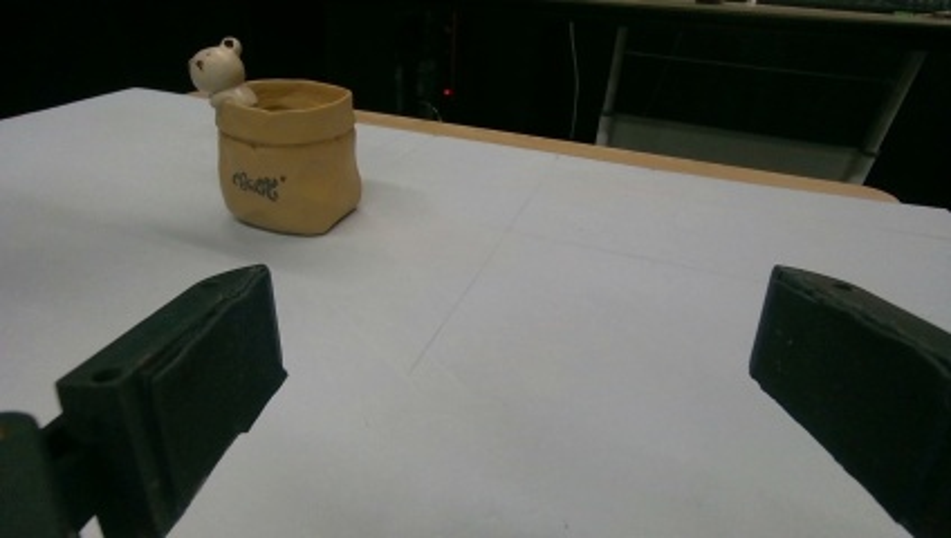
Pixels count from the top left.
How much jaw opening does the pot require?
3.1 inches

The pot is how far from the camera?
10.5 inches

